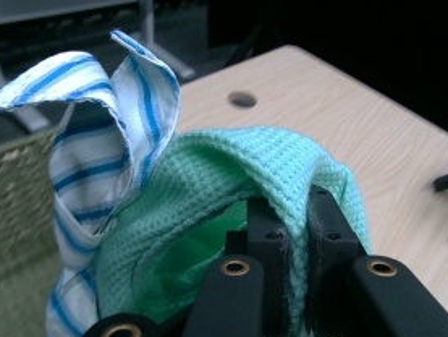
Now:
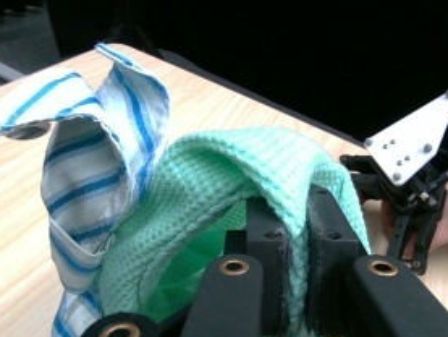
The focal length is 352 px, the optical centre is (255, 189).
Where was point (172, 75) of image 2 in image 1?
[328, 79]
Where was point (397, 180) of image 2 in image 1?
out of view
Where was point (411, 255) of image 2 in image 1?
out of view
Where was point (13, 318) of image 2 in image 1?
hidden
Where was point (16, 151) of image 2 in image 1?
[239, 115]
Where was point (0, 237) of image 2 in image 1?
hidden
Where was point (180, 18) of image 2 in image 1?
[315, 25]
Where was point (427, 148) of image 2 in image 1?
out of view
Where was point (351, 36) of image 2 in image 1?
out of view
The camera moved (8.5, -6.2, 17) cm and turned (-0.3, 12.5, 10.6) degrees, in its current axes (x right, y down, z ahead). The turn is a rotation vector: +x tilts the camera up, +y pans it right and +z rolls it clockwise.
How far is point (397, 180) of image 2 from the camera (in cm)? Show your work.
Match in image 1: out of view, so can't triangulate
Depth ≈ 28.4 cm
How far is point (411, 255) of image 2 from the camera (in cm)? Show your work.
Match in image 1: out of view, so can't triangulate
Depth ≈ 31.3 cm
